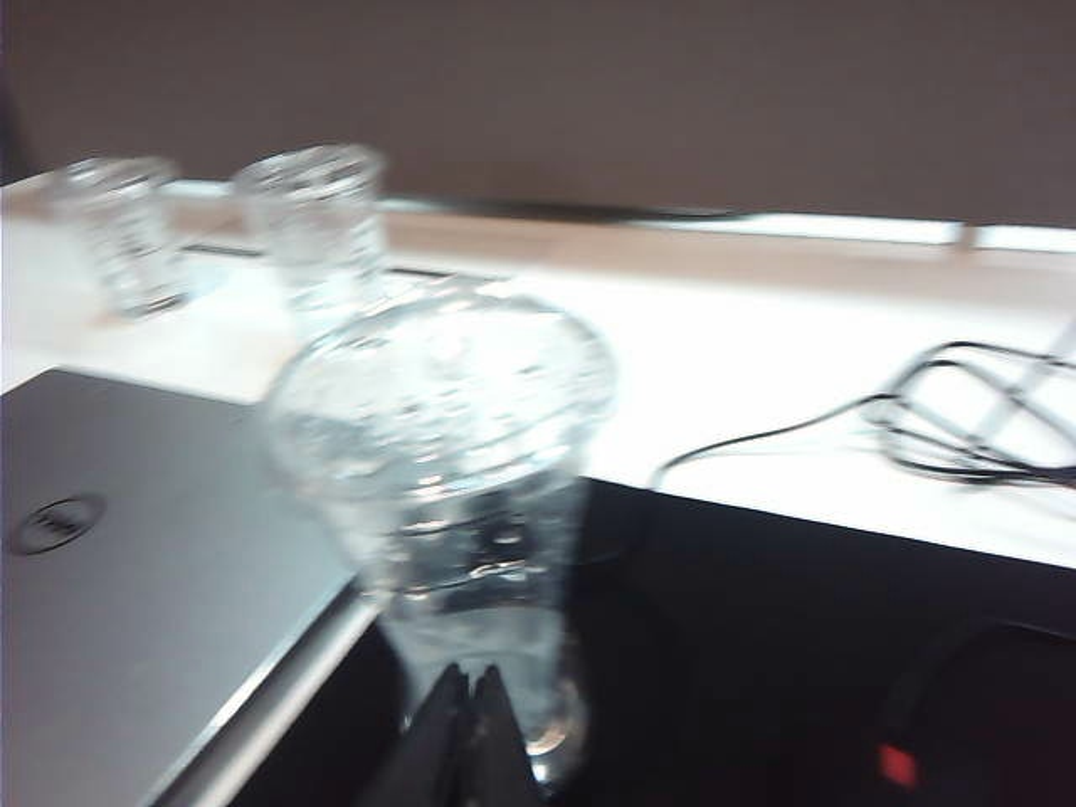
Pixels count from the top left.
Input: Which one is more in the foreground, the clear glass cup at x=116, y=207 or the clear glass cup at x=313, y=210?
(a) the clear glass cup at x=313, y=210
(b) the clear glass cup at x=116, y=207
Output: (a)
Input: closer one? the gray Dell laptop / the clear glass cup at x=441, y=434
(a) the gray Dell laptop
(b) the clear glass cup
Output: (b)
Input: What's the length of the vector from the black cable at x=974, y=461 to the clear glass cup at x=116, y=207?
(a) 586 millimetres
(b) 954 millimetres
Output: (a)
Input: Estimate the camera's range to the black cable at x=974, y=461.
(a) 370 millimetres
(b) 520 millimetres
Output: (a)
